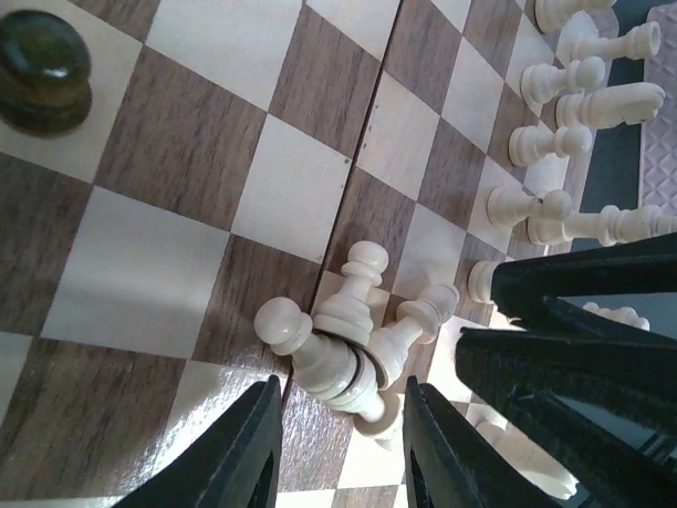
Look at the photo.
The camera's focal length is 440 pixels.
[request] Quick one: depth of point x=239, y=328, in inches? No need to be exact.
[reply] 4
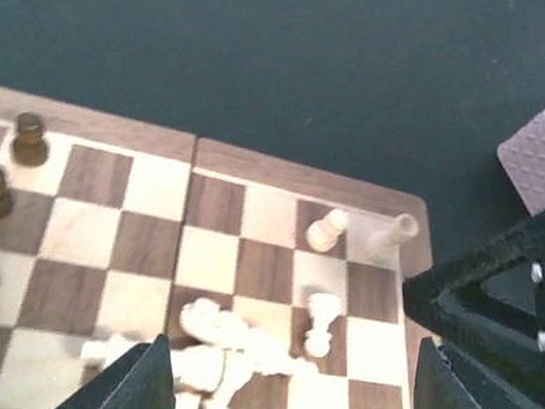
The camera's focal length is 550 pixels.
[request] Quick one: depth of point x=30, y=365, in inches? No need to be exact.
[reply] 9
